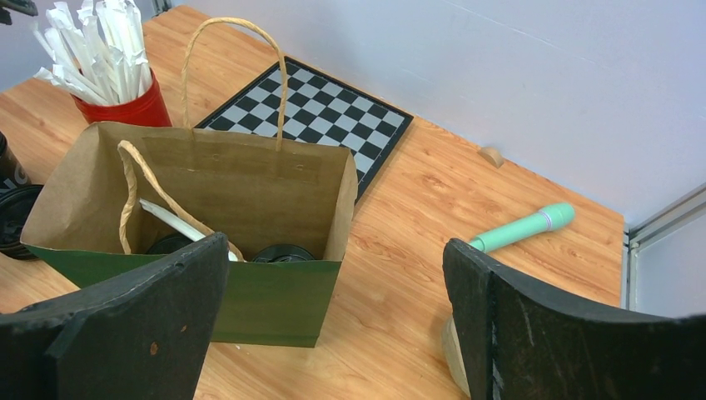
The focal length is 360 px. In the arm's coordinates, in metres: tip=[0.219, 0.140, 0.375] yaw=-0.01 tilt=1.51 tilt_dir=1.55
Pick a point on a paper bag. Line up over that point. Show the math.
Paper bag: at (265, 187)
Spot straight below the gripper: (298, 386)
Gap right in the picture: about -0.054 m
Gap up in the picture: about 0.148 m
Picture right, in the arm's axes = (cos(yaw), sin(yaw)) = (cos(-0.01), sin(-0.01)) = (1.000, -0.010)
Picture up, in the arm's axes = (-sin(yaw), cos(yaw)) = (0.010, 1.000)
Move = gap right * picture right + gap up * picture up = -0.054 * (1.000, -0.010) + 0.148 * (0.010, 1.000) = (-0.053, 0.149) m
New position = tip + move = (0.219, 0.140) + (-0.053, 0.149) = (0.166, 0.289) m
Distance to move = sqrt((-0.053)^2 + 0.149^2) = 0.158 m
Lined up to begin with (within 0.02 m)? 0.158 >= 0.02, so no
